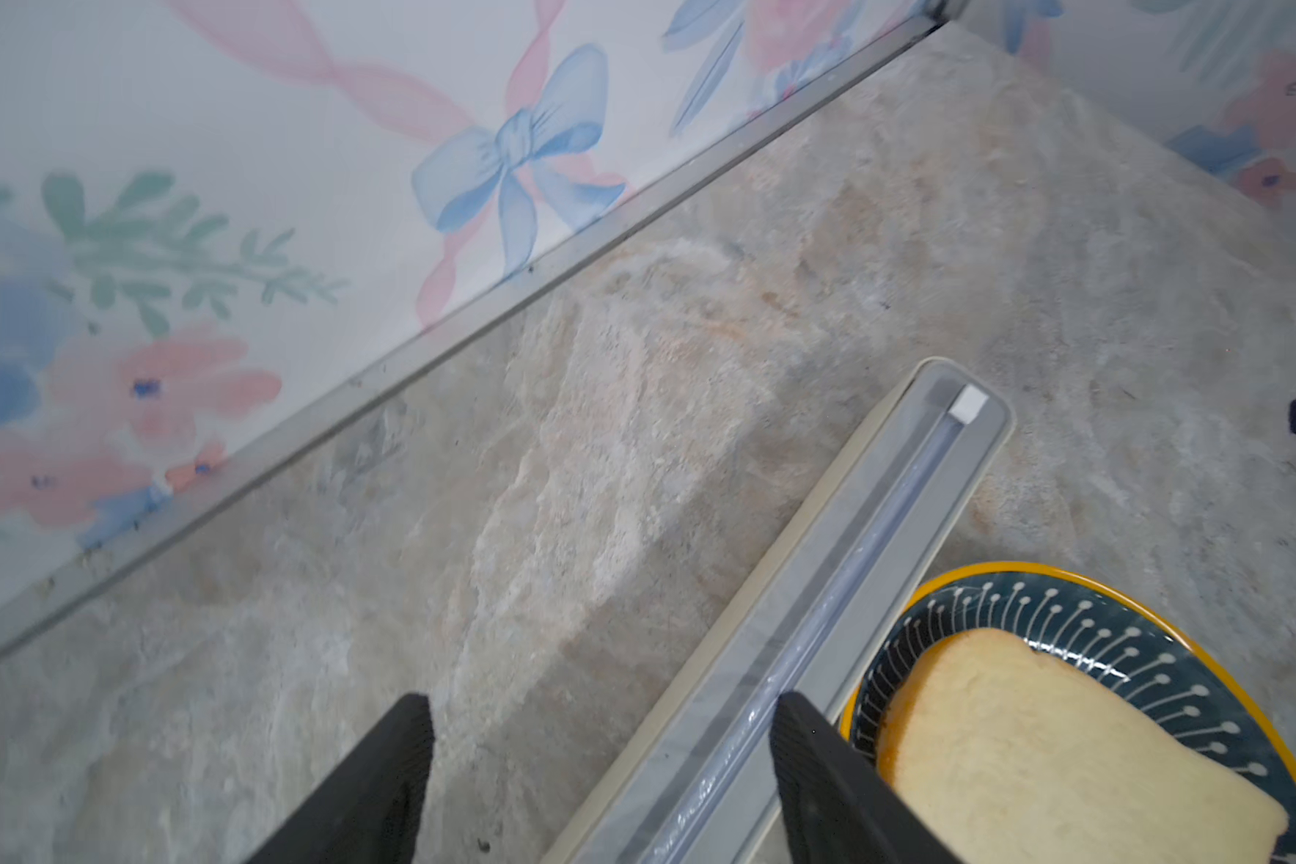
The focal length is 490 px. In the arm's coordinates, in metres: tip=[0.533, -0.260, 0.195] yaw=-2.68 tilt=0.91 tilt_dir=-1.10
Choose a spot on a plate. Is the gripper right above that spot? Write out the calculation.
Plate: at (1082, 623)
Where the gripper would land: (610, 693)
Offset right in the picture ~ 0.236 m
Offset up in the picture ~ 0.029 m
Picture right, in the arm's axes = (cos(yaw), sin(yaw)) = (cos(-2.68), sin(-2.68)) = (-0.895, -0.445)
Picture up, in the arm's axes = (-sin(yaw), cos(yaw)) = (0.445, -0.895)
Move = offset right * picture right + offset up * picture up = 0.236 * (-0.895, -0.445) + 0.029 * (0.445, -0.895) = (-0.198, -0.131) m
Goal = tip + move = (0.533, -0.260) + (-0.198, -0.131) = (0.335, -0.391) m
Length of the move = sqrt((-0.198)**2 + (-0.131)**2) = 0.237 m
Lined up (within 0.02 m)? 0.237 >= 0.02, so no
